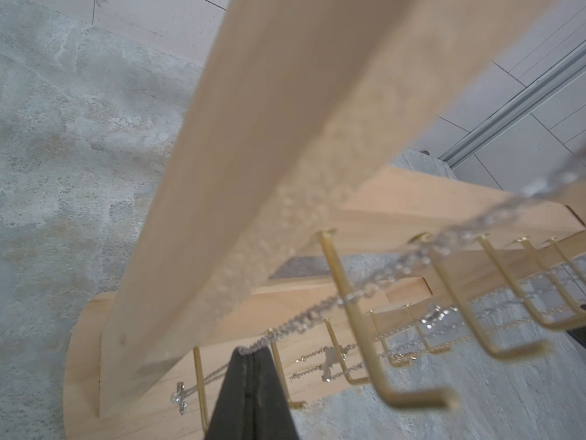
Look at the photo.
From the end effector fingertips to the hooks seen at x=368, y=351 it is 5 centimetres.
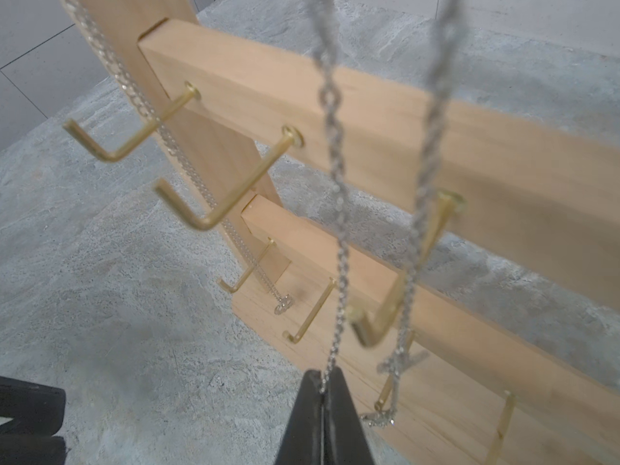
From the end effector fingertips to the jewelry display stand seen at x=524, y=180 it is 7 centimetres.
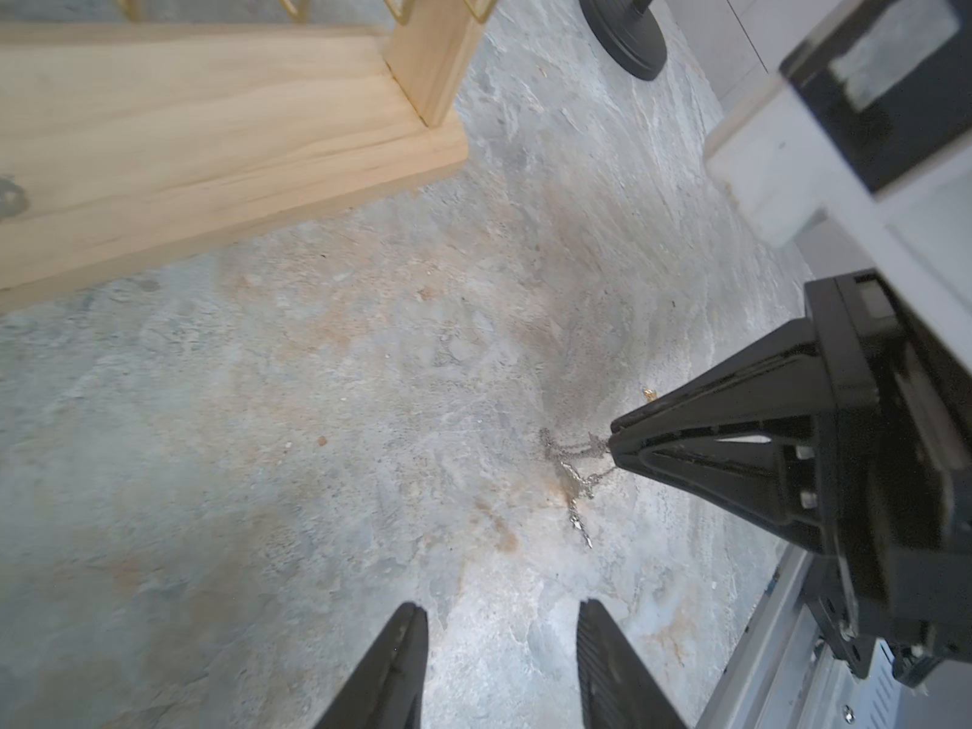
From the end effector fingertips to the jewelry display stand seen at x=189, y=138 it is 20 centimetres.
